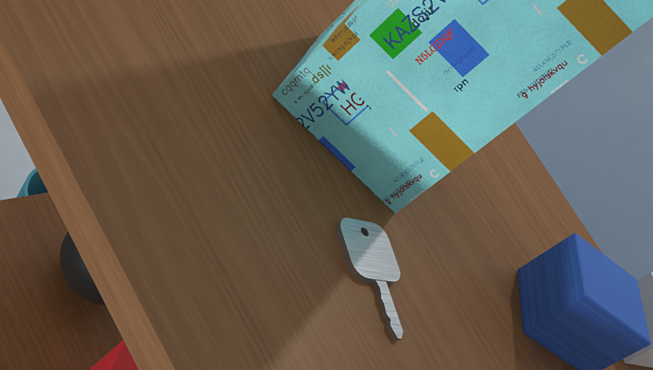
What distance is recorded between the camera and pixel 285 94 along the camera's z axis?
0.356m

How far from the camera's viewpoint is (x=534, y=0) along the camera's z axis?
12.13 inches

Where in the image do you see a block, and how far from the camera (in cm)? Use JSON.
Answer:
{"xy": [581, 305], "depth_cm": 36.9}

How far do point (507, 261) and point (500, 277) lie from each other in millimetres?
14

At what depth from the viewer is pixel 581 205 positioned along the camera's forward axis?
10.349 ft

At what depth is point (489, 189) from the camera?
43.9 centimetres

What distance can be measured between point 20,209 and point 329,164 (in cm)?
26.8

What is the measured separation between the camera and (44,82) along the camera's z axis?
0.280 meters

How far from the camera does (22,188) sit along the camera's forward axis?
0.776 m

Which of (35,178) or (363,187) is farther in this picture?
(35,178)

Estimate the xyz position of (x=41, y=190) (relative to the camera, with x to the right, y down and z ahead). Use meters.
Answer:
(-0.261, 0.005, 0.825)

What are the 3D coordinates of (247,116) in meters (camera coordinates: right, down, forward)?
(-0.030, -0.026, 0.341)

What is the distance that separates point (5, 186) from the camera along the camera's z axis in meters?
0.872

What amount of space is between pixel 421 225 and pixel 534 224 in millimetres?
96

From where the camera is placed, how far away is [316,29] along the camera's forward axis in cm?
41.3

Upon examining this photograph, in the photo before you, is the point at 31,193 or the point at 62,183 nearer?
the point at 62,183

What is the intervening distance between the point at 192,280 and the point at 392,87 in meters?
0.114

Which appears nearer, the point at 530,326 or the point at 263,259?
the point at 263,259
